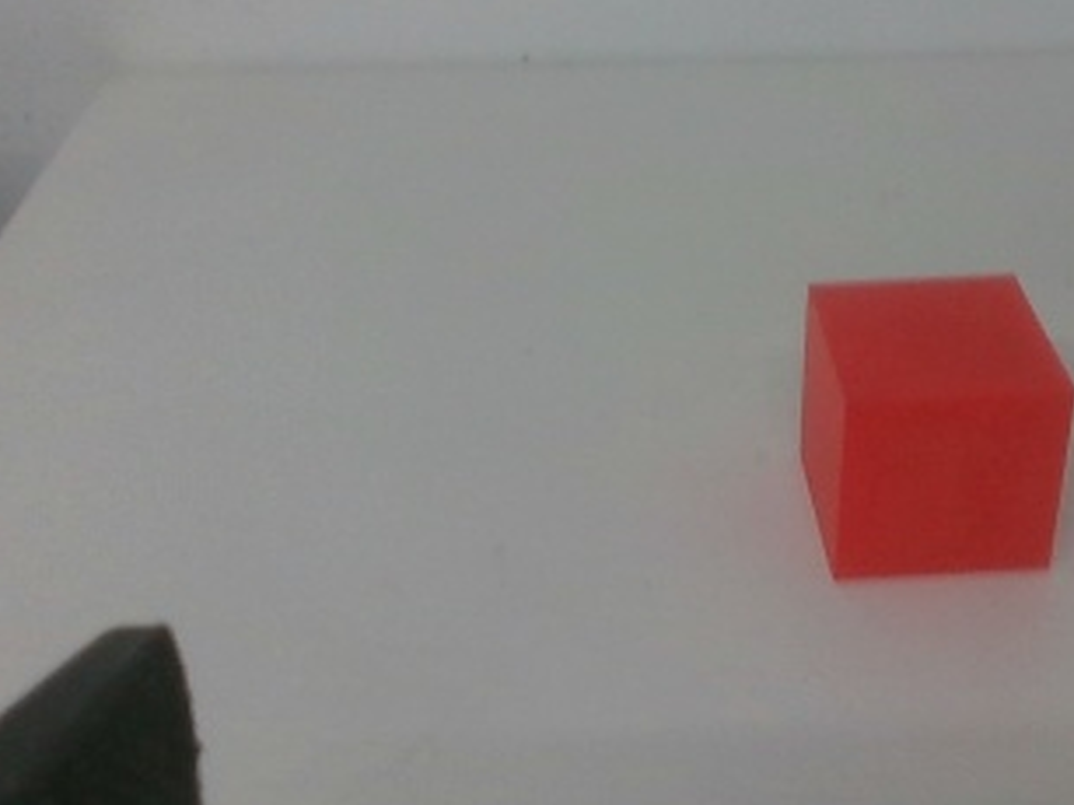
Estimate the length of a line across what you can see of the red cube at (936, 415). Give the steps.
True span ≈ 6.8 cm
Opposite edges: (931, 282), (943, 573)
Apparent span = √((943 − 931)² + (573 − 282)²) = 291 px
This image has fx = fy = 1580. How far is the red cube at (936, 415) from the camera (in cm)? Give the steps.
Depth = focal length × true span / apparent span = 1580 × 6.8 / 291 = 36.9 cm
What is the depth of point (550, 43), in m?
0.633
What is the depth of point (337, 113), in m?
0.611
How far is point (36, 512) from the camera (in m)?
0.394
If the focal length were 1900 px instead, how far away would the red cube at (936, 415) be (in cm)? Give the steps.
Depth = focal length × true span / apparent span = 1900 × 6.8 / 291 = 44.4 cm
